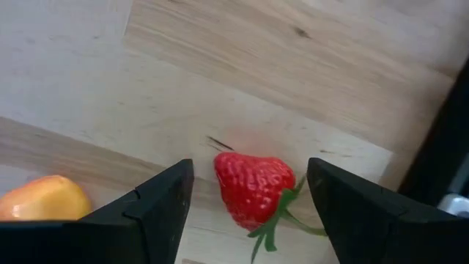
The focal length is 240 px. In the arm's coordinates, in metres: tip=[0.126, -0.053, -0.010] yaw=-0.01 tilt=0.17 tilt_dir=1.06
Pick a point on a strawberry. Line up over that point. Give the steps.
Strawberry: pixel (256, 179)
Spot straight below the gripper: (256, 171)
Gap right in the picture ≈ -0.002 m
Gap up in the picture ≈ 0.002 m
Picture right, in the arm's axes = (cos(yaw), sin(yaw)) = (cos(-0.01), sin(-0.01)) = (1.000, -0.010)
Picture up, in the arm's axes = (-sin(yaw), cos(yaw)) = (0.010, 1.000)
Move = gap right × picture right + gap up × picture up = -0.002 × (1.000, -0.010) + 0.002 × (0.010, 1.000) = (-0.002, 0.002) m
Goal = tip + move = (0.126, -0.053) + (-0.002, 0.002) = (0.124, -0.051) m
Length of the move = √((-0.002)² + 0.002²) = 0.003 m
Already lined up (within 0.02 m)? 0.003 < 0.02, so yes
